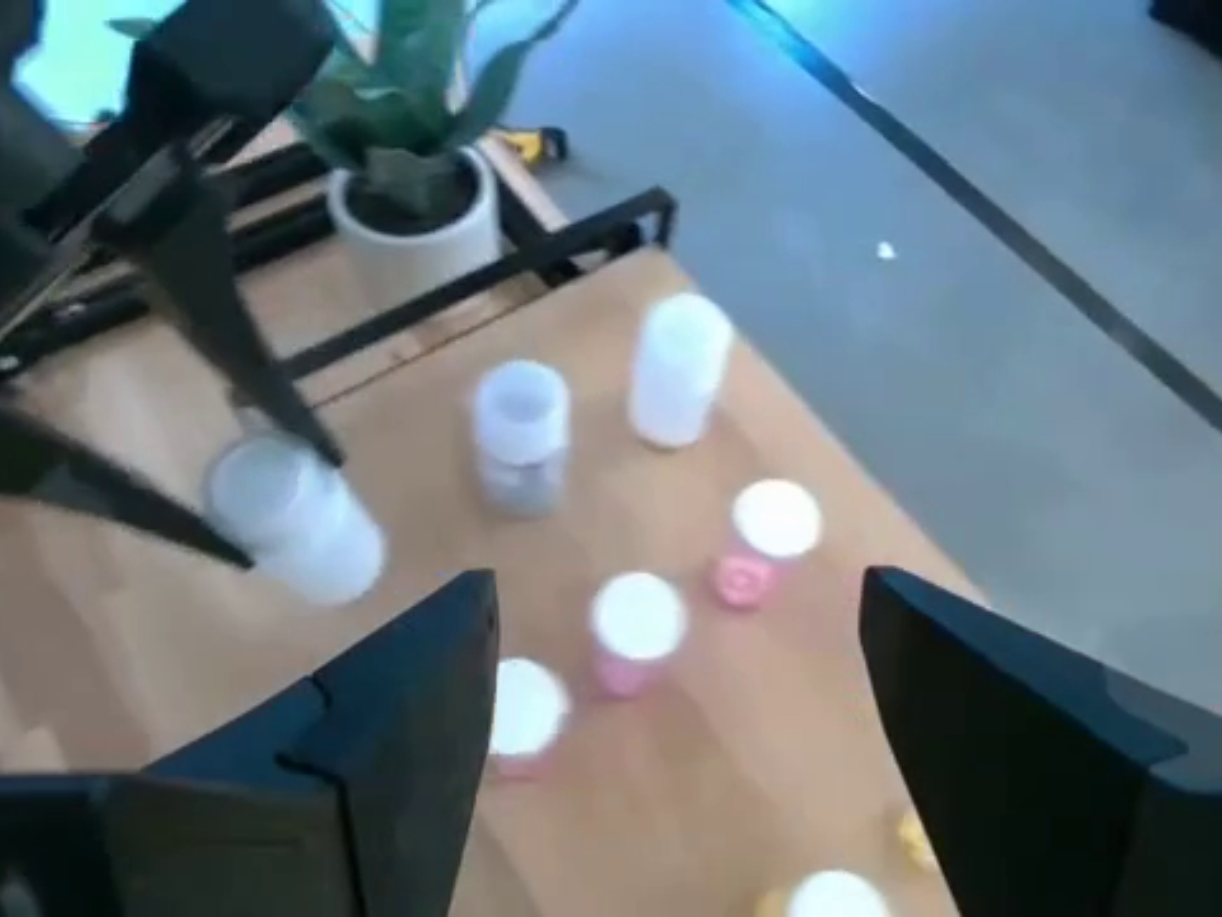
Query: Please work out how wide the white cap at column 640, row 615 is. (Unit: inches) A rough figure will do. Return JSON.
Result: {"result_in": 1}
